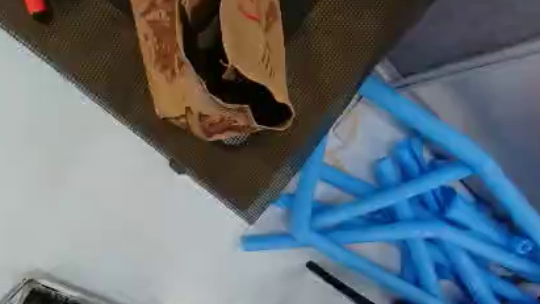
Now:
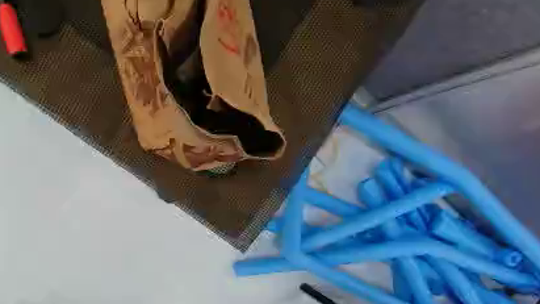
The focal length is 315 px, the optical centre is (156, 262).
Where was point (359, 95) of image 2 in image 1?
[383, 69]
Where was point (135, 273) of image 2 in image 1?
[144, 242]
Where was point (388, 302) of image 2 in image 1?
[392, 282]
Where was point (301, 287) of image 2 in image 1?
[307, 264]
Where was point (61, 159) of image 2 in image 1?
[74, 125]
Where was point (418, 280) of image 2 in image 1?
[425, 264]
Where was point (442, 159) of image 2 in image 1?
[462, 141]
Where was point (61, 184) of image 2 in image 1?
[73, 151]
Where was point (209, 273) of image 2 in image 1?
[217, 246]
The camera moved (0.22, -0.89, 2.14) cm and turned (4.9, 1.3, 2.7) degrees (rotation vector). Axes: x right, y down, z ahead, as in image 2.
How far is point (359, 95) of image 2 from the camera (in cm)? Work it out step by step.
Same point in image 1: (383, 69)
Lens distortion: small
Corrected for the turn = (383, 69) rotated by (-4.9, -1.3, -2.7) degrees = (354, 97)
Parallax in x = 354 − 359 = -5 px, too small to triangulate
Depth ≈ 98.5 cm
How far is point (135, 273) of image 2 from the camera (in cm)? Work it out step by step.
Same point in image 1: (144, 242)
Lens distortion: small
Corrected for the turn = (144, 242) rotated by (-4.9, -1.3, -2.7) degrees = (137, 270)
Parallax in y = 270 − 273 = -3 px, too small to triangulate
Depth ≈ 117.4 cm
